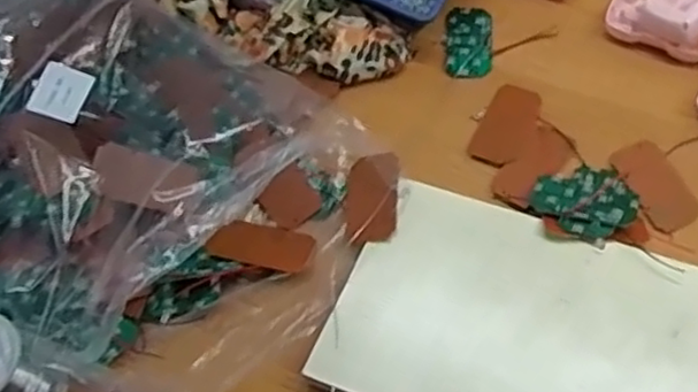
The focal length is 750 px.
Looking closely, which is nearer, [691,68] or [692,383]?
[692,383]

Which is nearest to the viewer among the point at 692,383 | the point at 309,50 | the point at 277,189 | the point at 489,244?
the point at 692,383

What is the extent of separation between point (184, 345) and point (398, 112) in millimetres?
234

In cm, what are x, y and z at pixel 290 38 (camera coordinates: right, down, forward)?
(-4.7, -13.0, 63.6)

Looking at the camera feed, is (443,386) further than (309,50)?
No

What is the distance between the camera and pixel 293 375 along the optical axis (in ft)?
1.609

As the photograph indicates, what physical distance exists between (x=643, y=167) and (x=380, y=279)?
0.215 m

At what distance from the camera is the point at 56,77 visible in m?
0.538

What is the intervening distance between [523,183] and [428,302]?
0.407 feet

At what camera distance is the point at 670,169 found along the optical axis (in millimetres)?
535

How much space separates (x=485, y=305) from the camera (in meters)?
0.489

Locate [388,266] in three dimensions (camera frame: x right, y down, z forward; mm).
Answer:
(28, 48, 515)

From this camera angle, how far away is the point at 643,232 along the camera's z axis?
0.502 meters

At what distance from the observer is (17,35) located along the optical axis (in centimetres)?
58.3

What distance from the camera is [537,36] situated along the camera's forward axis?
0.621m

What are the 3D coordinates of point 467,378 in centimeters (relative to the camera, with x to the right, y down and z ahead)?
(7.5, 11.5, 46.6)

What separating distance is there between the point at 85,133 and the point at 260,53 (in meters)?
0.158

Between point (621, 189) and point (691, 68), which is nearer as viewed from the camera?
point (621, 189)

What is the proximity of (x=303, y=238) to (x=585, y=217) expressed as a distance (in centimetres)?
20.4

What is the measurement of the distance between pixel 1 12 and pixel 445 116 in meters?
0.342

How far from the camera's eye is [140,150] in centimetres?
57.3

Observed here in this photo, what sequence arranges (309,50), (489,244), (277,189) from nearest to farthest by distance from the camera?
(489,244)
(277,189)
(309,50)

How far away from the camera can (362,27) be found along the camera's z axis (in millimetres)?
625
